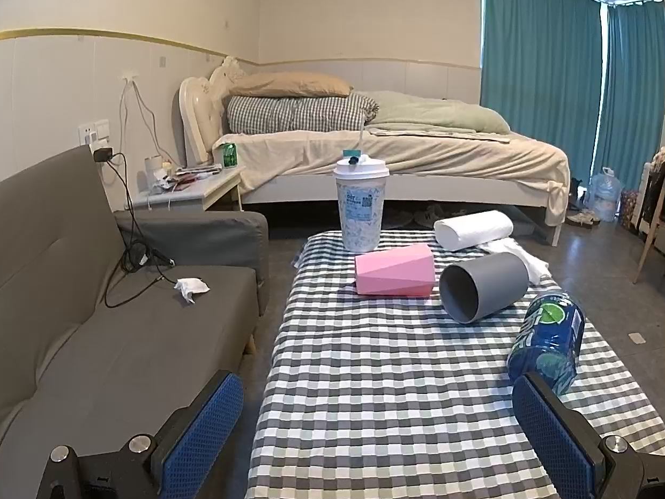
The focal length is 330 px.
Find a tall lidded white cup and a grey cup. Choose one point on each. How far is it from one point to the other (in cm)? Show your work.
Tall lidded white cup: pixel (360, 206), depth ≈ 49.5 cm
Grey cup: pixel (482, 285), depth ≈ 34.9 cm
Difference across the image ≈ 18.4 cm
Depth difference = 49.5 - 34.9 = 14.6 cm
Total distance = √(difference across the image² + depth difference²) = √(18.4² + 14.6²) = 23.5 cm
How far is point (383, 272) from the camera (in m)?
0.40
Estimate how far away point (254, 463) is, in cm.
21.7
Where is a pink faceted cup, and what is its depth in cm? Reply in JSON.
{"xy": [394, 275], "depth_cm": 40.2}
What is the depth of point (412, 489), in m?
0.20
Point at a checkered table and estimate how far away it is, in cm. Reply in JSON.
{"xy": [389, 423], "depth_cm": 25.9}
